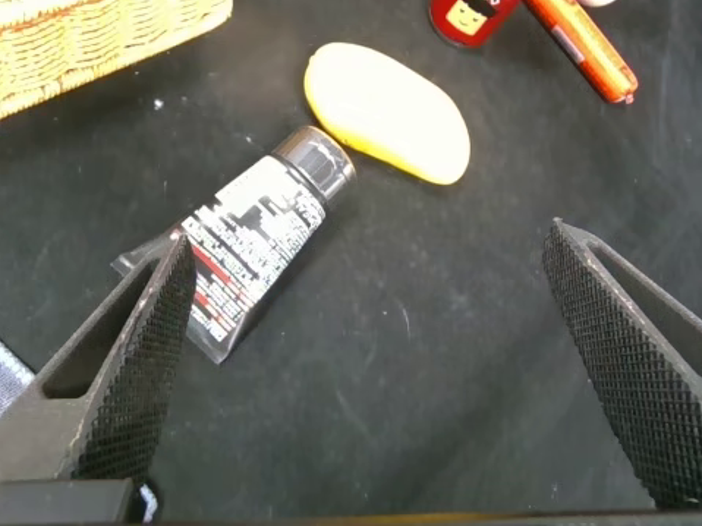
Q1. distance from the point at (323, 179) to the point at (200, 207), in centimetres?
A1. 7.4cm

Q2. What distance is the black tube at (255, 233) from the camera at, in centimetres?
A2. 24.8cm

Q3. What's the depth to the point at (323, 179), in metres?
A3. 0.256m

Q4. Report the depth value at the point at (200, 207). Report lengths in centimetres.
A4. 26.8cm

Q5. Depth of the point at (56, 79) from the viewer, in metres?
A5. 0.247m

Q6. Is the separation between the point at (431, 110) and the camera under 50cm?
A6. Yes

